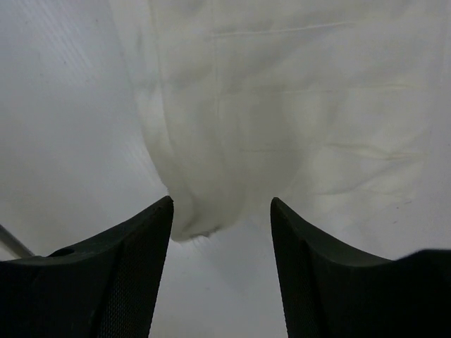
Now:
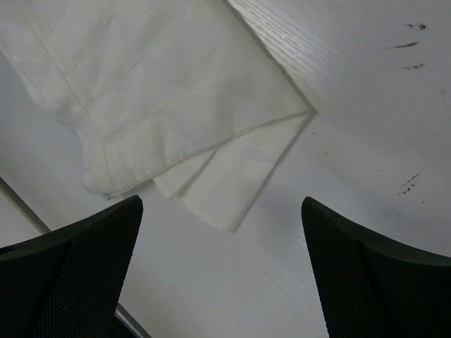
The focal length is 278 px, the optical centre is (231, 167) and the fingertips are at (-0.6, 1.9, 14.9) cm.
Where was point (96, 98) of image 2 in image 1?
[245, 91]
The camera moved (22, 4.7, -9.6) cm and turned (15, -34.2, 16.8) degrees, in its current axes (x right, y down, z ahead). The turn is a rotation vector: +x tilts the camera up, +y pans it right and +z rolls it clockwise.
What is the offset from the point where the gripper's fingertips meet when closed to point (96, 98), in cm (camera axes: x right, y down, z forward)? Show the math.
In image 1: (245, 91)
Lens distortion: small
Corrected for the turn = (245, 91) rotated by (-15, 34.2, -16.8) degrees = (416, 130)
Disparity in x = 416 - 96 = 320 px
Pixels from centre = 416 - 231 = 185 px
Depth = (focal length * move right - pixels from centre * move ahead) / disparity = (278 * 22 - 185 * (-9.6)) / 320 = (6116 - (-1776)) / 320 = 7892 / 320 = 24.7 cm
Right of the camera: about -12.2 cm
Down from the camera: about -6.2 cm
From the fingertips = (right, down, depth) - fingertips = (-12.2, -6.2, 24.7) - (-0.6, 1.9, 14.9) = (-11.6, -8.1, 9.8) cm
Between the fingers? no
